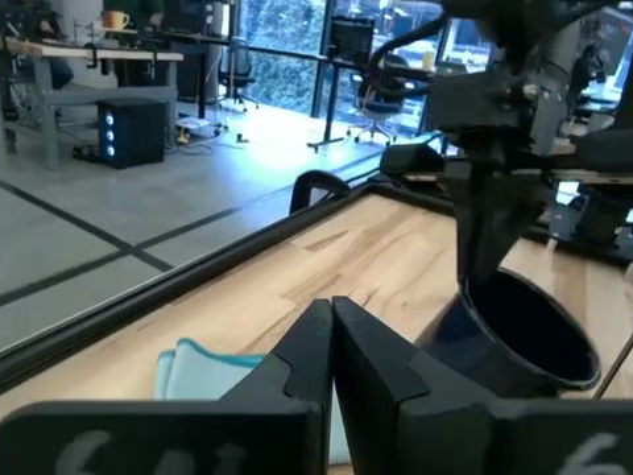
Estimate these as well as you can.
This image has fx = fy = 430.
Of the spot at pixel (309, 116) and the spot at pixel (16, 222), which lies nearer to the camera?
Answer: spot at pixel (16, 222)
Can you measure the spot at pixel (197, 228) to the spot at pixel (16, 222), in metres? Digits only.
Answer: 0.97
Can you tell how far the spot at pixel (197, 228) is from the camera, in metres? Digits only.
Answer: 2.47
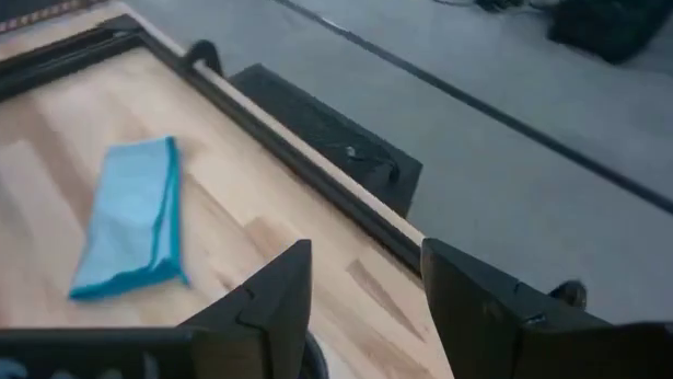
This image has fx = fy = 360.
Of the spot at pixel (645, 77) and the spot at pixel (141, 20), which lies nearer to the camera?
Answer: spot at pixel (141, 20)
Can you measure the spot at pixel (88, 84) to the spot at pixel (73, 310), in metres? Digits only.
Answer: 0.38
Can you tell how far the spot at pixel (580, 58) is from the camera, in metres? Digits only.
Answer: 2.18
